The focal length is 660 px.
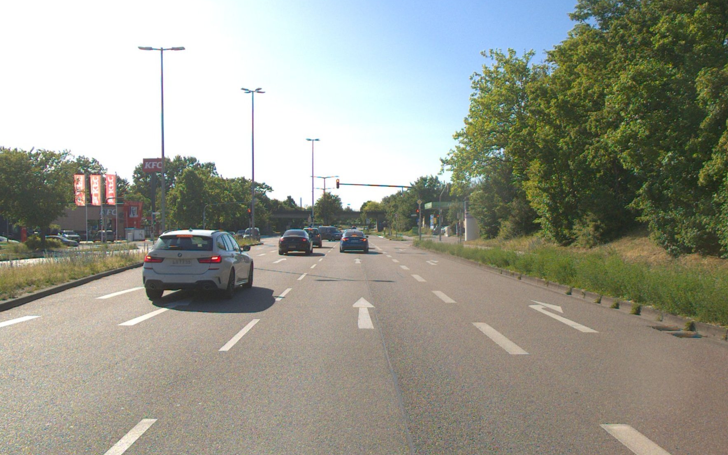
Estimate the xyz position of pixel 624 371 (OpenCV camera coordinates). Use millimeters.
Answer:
(2908, 1532, 7386)

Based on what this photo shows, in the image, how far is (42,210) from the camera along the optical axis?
2211 inches

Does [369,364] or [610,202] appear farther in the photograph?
[610,202]

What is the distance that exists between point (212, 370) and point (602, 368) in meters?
4.38

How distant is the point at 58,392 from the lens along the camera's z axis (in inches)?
243

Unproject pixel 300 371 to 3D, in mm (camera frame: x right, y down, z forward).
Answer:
(-684, 1479, 7150)

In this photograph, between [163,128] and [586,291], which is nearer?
[586,291]

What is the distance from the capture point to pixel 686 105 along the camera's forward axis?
19009 millimetres

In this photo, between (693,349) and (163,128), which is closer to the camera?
(693,349)

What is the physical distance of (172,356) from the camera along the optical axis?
307 inches

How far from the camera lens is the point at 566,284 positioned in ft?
57.7

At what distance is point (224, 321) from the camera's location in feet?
35.5

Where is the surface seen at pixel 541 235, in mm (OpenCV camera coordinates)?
(10493, 466, 39119)

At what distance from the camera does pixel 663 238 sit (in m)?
22.6

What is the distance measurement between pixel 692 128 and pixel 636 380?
53.4 feet

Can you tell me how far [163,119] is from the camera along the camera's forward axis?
34.1 m

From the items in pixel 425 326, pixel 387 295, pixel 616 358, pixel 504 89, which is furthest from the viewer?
pixel 504 89

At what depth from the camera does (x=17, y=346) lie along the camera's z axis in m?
8.36

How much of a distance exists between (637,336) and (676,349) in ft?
3.07

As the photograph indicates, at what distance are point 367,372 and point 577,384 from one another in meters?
2.16

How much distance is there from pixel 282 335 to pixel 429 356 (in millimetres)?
2398

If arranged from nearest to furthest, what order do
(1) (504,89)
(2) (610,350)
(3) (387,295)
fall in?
(2) (610,350) → (3) (387,295) → (1) (504,89)

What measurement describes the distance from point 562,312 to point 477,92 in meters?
40.9
